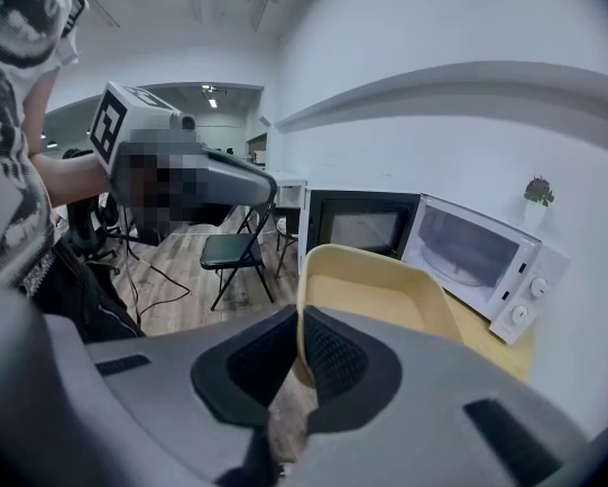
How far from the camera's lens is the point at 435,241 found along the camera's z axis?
1.997 feet

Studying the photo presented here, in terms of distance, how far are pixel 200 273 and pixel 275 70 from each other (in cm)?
326.3

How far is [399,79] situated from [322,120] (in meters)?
1.006

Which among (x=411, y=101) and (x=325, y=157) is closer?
(x=411, y=101)

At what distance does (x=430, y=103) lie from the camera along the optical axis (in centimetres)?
54.1

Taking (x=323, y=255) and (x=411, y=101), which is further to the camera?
(x=411, y=101)

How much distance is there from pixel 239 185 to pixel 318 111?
5.967 ft

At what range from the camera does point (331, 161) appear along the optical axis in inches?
55.03

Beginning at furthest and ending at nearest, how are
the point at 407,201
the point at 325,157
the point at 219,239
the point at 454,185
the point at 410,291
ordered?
1. the point at 325,157
2. the point at 219,239
3. the point at 454,185
4. the point at 407,201
5. the point at 410,291

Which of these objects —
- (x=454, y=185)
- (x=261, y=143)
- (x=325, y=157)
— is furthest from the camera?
(x=261, y=143)

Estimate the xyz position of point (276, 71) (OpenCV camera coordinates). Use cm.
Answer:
(-45.2, -287.6, 198.2)

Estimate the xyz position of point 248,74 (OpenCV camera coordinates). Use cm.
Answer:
(-89.6, -270.0, 186.9)

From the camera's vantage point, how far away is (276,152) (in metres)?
2.668

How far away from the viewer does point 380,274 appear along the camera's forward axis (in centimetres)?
16.7

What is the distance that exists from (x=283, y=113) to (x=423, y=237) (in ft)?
7.752

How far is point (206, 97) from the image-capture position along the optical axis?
9.938 feet

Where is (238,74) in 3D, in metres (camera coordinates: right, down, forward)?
(-1.049, -2.665, 1.815)

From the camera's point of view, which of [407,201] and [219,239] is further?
[219,239]

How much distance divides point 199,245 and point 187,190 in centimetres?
203.5

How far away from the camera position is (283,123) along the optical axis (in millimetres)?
2189

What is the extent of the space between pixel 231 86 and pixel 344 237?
330.9 cm

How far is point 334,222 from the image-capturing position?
1.320 feet

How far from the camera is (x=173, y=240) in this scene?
1.788 m
